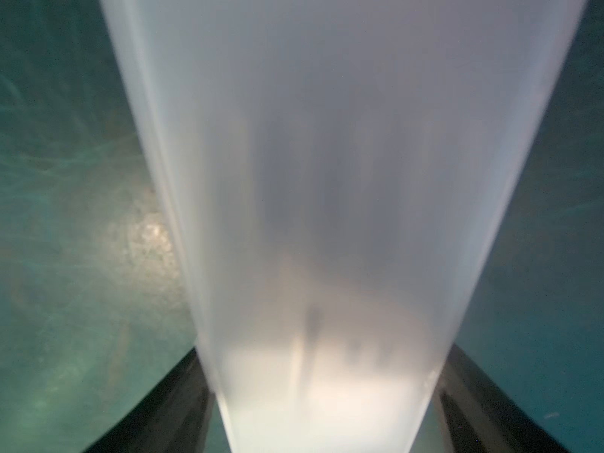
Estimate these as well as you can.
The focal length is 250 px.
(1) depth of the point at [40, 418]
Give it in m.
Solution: 0.122 m
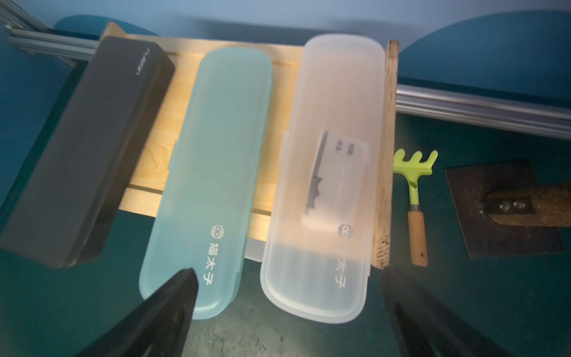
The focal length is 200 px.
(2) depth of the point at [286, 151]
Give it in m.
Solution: 0.170 m
